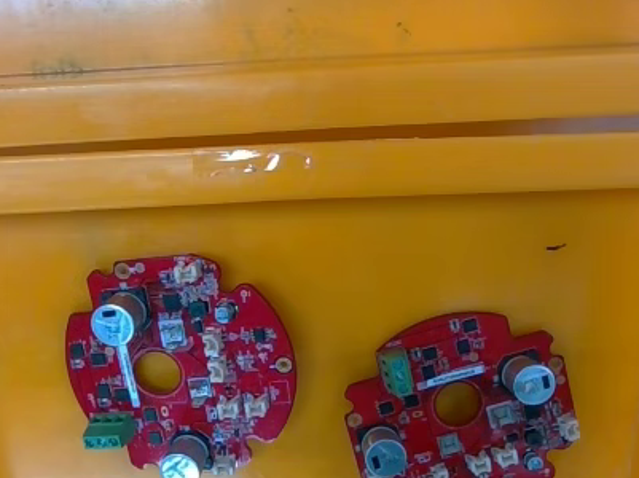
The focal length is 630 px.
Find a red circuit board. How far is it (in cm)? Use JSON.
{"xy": [478, 351], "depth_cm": 25.2}
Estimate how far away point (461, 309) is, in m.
0.251
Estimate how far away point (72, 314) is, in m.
0.243
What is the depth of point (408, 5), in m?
0.214
